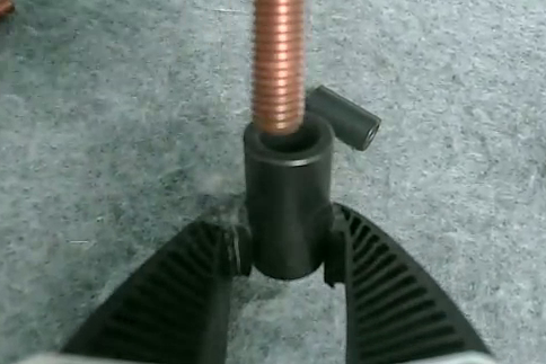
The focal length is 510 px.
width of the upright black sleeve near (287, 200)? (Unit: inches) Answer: The breadth of the upright black sleeve near (287, 200) is about 0.7 in.
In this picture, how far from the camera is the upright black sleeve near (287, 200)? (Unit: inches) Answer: The distance from the camera to the upright black sleeve near (287, 200) is 4.1 in.
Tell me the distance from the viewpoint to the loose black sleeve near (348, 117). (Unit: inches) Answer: The depth at the loose black sleeve near (348, 117) is 9.3 in.
